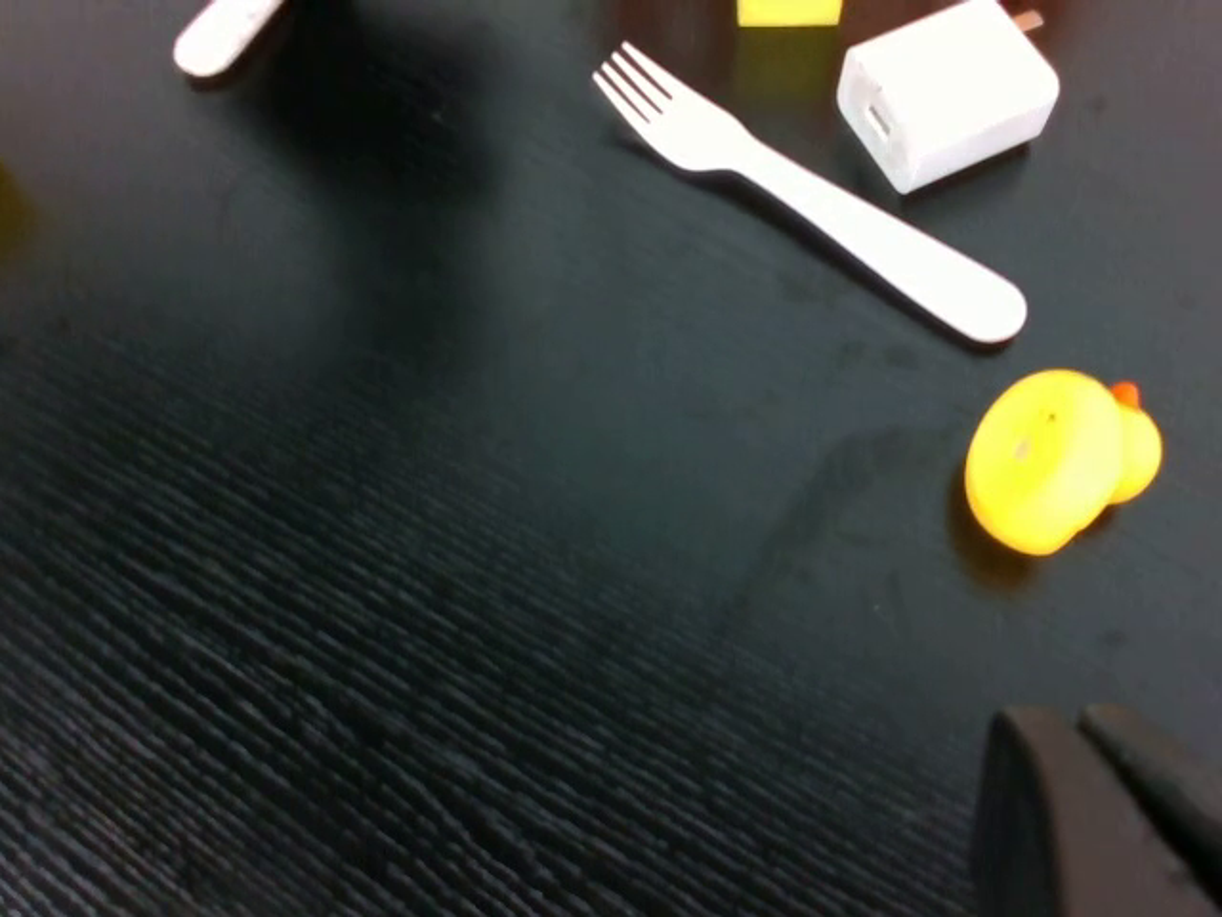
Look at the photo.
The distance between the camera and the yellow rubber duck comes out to three hundred two millimetres.
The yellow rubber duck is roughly forty millimetres across.
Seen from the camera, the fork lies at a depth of three hundred seventy-two millimetres.
